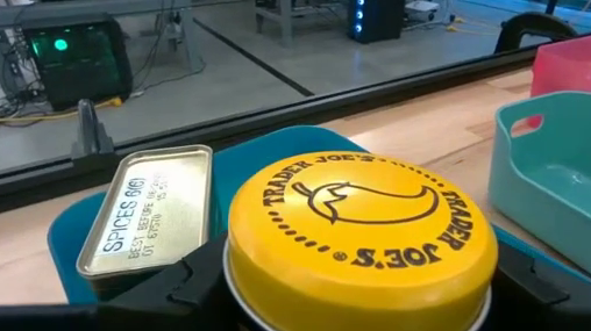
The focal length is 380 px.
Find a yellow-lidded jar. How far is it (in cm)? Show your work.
Pixel: (361, 243)
Edges: (229, 216), (485, 293)
Apparent span = sqrt((485 - 229)^2 + (293 - 216)^2) = 267 px
Physical span ≈ 4.5 cm
Distance = focal length * physical span / apparent span = 380 * 4.5 / 267 = 6.4 cm
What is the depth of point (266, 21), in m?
4.168
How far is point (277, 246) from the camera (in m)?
0.061
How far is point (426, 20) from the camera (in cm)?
415.7
